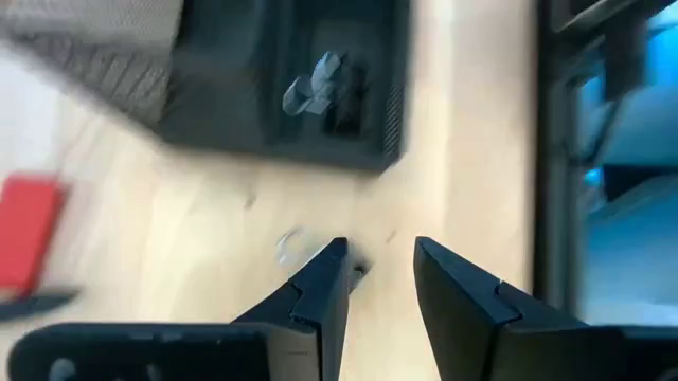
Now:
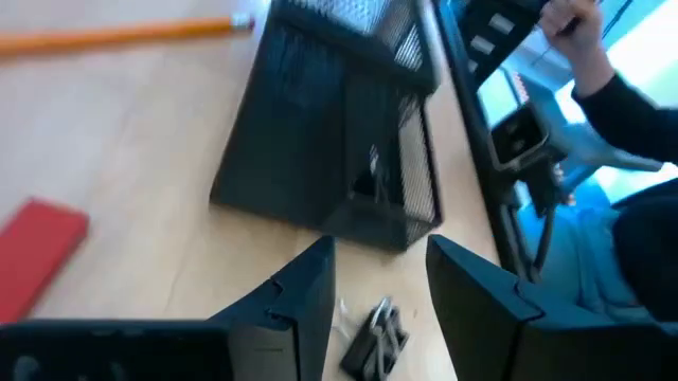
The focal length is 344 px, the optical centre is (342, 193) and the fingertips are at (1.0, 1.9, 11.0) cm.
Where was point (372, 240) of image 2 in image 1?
[342, 165]
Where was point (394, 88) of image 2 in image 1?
out of view
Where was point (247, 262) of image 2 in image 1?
[210, 206]
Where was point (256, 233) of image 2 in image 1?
[216, 171]
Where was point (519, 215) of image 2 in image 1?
[582, 91]
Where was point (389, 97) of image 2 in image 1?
out of view
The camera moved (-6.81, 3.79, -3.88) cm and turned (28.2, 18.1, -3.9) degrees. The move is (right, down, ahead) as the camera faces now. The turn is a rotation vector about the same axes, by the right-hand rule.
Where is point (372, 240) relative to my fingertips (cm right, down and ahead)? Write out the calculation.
Same point in image 1: (342, 165)
Lens distortion: small
Corrected for the turn = (342, 165) rotated by (-28.2, -18.1, 3.9) degrees = (218, 344)
Parallax in x = 218 - 372 = -154 px
Pixels from centre = 218 - 342 = -124 px
Depth = (focal length * move right - pixels from centre * move ahead) / parallax = (344 * (-6.81) - (-124) * (-3.88)) / (-154) = (-2342.64 - 481.12) / (-154) = -2823.76 / (-154) = 18.3 cm
Right of the camera = (x - centre x) * depth / focal length = (372 - 342) * 18.3 / 344 = 1.6 cm
Down from the camera = (y - centre y) * depth / focal length = (240 - 193) * 18.3 / 344 = 2.5 cm
Offset = (right, down, depth) - fingertips = (1.6, 2.5, 18.3) - (1.0, 1.9, 11.0) = (0.6, 0.6, 7.3) cm
Would the fingertips close on that exact spot? no
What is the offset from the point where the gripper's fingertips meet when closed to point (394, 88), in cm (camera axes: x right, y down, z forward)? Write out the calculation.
Same point in image 1: out of view, so can't triangulate
Depth ~ 22.8 cm
Right of the camera = (x - centre x) * depth / focal length = (394 - 342) * 22.8 / 344 = 3.4 cm
Down from the camera = (y - centre y) * depth / focal length = (88 - 193) * 22.8 / 344 = -7.0 cm
Offset = (right, down, depth) - fingertips = (3.4, -7.0, 22.8) - (1.0, 1.9, 11.0) = (2.4, -8.9, 11.8) cm
Would the fingertips close on that exact spot? no
